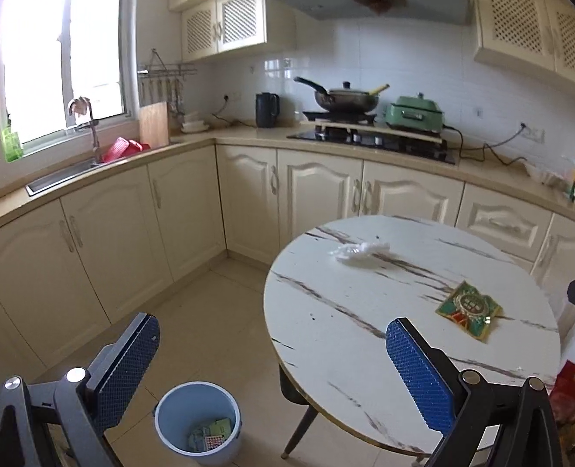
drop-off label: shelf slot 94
depth of point (464, 106) relative to the blue bin at (198, 422), how much more

44.3 cm.

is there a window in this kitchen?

Yes, there's a window on the left above the sink.

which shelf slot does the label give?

Slot 94.

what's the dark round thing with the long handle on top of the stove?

It's a wok-style frying pan.

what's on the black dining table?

The table's white, with a packet and a crumpled white item on it.

